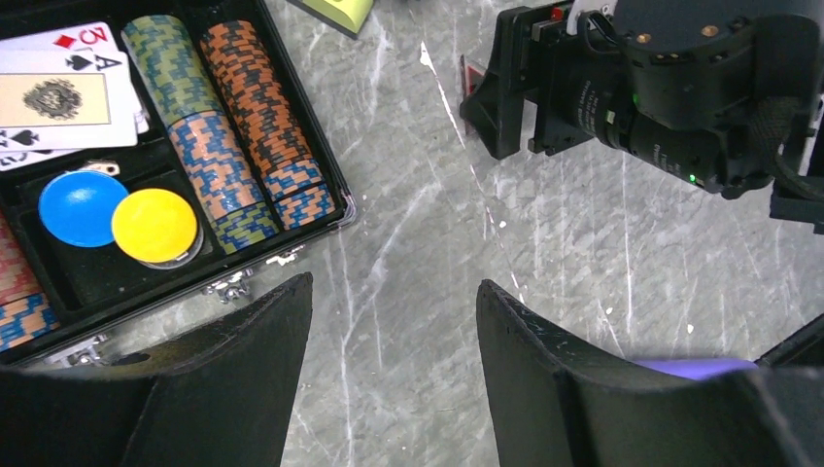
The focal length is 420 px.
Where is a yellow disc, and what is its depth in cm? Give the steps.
Pixel: (154, 225)
Endpoints: (149, 189), (160, 263)
Apparent span = √((160 - 149)² + (263 - 189)²) = 75 px
Actual span ≈ 5.0 cm
Distance = focal length × actual span / apparent span = 420 × 5.0 / 75 = 28.0 cm
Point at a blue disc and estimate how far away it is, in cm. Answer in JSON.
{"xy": [83, 207], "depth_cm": 26.7}
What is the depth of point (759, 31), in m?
0.15
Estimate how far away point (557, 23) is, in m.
0.25
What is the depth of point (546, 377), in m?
0.07
